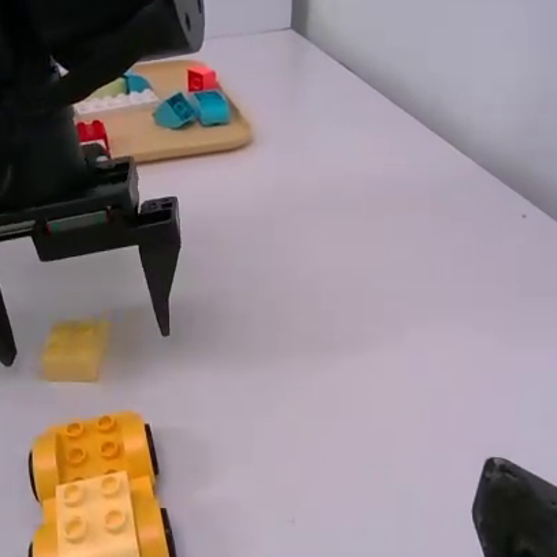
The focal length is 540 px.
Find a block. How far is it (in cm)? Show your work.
Location: (108, 443)
Edges: (29, 465), (153, 445)
Size in pixels = √((153 - 29)² + (465 - 445)²) = 126 px
Real size ≈ 5.9 cm
Depth = focal length · real size / size in pixels = 540 · 5.9 / 126 = 25.3 cm
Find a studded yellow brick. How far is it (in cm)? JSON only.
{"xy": [103, 549], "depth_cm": 21.2}
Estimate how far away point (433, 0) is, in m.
0.578
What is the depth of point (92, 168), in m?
0.289
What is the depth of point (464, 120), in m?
0.564
